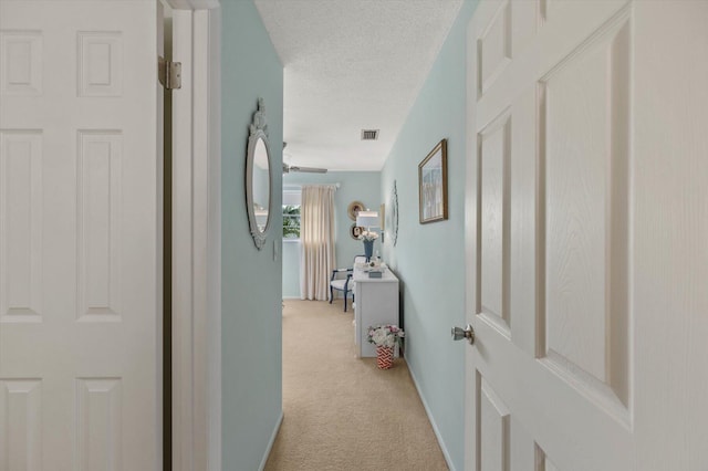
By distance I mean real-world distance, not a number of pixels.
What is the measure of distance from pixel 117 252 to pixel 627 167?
1.29m

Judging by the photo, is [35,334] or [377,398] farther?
[377,398]

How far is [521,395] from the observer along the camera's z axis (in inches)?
30.3

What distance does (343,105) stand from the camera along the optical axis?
3111mm

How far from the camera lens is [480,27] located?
1055mm

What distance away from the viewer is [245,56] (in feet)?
4.99

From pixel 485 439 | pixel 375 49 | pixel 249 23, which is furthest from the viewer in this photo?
pixel 375 49

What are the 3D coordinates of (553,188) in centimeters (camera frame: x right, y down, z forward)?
(39, -9, 67)

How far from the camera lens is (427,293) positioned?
2.51m

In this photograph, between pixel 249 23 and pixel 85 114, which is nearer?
pixel 85 114

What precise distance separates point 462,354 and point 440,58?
172cm

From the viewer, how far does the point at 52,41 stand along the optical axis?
1063mm

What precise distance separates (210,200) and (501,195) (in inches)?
35.6

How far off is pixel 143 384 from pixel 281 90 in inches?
74.8

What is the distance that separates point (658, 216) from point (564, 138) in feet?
0.82

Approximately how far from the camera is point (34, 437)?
1.07 m

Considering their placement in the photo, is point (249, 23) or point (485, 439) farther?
point (249, 23)

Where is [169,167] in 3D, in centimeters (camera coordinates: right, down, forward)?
(-62, -23, 116)

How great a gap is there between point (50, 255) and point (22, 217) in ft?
0.49

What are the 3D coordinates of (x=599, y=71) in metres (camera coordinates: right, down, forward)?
(0.39, -0.26, 0.54)

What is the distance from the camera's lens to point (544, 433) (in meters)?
0.67

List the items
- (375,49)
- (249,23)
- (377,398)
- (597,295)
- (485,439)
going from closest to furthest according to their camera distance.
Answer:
(597,295), (485,439), (249,23), (375,49), (377,398)

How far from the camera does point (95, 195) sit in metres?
1.08
